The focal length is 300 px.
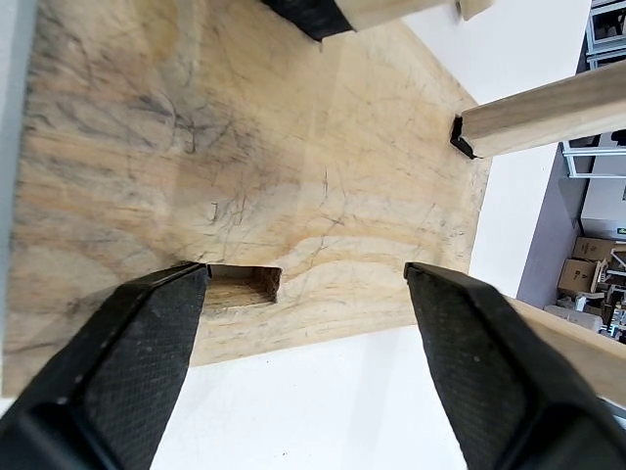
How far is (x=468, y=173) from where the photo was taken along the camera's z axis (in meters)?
0.189

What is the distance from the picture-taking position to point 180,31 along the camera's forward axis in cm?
7.5

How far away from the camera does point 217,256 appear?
9.5 centimetres

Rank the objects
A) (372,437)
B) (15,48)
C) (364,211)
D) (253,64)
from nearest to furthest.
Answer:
(15,48) < (253,64) < (364,211) < (372,437)

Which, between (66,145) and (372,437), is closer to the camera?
(66,145)

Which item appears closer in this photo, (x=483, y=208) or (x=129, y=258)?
(x=129, y=258)

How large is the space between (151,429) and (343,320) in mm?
91

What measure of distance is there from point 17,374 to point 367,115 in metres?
0.138

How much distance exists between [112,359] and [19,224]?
4.1 centimetres

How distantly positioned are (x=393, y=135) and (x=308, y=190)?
54 mm

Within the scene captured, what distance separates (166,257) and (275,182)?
42mm

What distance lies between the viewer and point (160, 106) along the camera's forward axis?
7.6 centimetres

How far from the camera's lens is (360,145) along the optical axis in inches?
4.80

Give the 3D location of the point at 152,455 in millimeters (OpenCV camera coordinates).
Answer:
(-35, 45, 66)

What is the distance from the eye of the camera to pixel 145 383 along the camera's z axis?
63 millimetres

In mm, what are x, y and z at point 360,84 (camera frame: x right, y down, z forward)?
(20, -66, 116)

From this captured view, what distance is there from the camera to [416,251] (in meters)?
0.165

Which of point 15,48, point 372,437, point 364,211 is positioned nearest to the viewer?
point 15,48

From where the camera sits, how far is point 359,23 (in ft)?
0.300

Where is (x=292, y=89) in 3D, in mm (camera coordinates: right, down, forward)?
(-6, -54, 98)

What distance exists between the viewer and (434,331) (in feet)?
0.266

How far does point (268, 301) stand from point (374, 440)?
0.138 meters
